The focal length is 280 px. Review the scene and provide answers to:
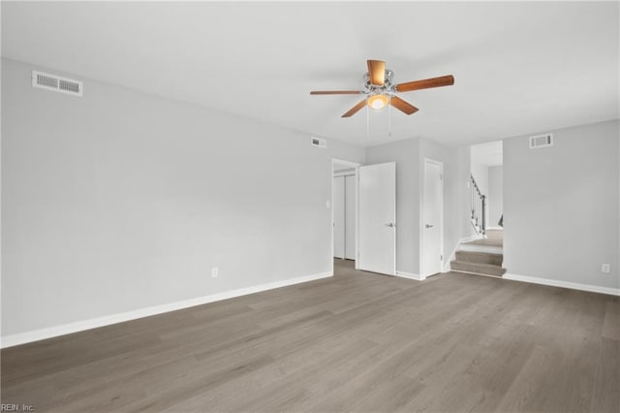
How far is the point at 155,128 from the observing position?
11.1 feet

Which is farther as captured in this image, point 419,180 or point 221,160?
point 419,180

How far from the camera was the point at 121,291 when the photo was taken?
3.13 meters

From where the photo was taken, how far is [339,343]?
104 inches

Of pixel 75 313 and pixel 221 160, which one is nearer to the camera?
pixel 75 313

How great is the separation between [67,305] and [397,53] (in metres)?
4.00

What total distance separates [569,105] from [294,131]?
12.5 ft

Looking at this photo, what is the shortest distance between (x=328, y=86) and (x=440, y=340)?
113 inches

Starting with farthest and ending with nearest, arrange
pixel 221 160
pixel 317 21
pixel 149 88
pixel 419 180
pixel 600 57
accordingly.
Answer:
1. pixel 419 180
2. pixel 221 160
3. pixel 149 88
4. pixel 600 57
5. pixel 317 21

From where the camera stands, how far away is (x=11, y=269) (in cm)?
257

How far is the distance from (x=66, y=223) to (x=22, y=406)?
1643 millimetres

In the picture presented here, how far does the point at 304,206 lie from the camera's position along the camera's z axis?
16.2 feet

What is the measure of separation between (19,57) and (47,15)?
3.05ft

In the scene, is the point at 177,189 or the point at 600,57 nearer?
the point at 600,57

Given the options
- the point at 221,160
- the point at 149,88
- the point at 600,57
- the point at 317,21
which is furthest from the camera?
the point at 221,160

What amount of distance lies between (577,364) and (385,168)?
12.7ft

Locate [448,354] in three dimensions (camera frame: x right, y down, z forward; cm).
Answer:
(121, 129, 245)

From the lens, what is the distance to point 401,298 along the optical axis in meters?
4.02

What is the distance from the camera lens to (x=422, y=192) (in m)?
5.13

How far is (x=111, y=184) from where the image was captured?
3082 mm

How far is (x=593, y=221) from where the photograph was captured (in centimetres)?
433

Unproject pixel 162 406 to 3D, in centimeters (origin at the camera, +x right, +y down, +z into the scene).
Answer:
(-95, 128, 179)

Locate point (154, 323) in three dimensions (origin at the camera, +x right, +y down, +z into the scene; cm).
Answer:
(-172, 129, 310)
